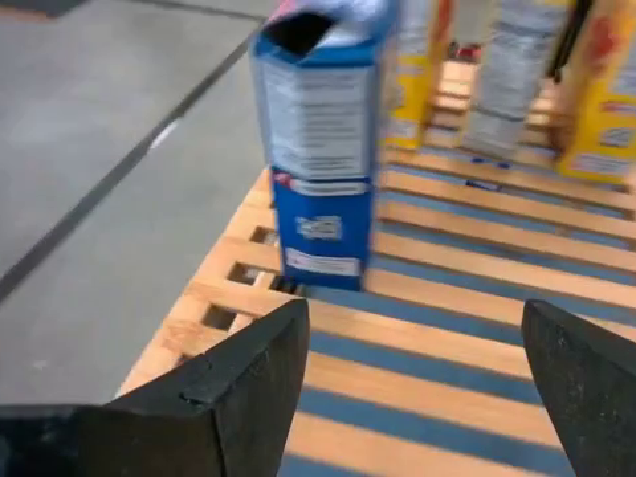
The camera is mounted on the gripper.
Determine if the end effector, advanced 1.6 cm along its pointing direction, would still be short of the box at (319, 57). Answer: yes
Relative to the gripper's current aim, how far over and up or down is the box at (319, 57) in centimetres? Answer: left by 2.7 cm, up by 6.3 cm
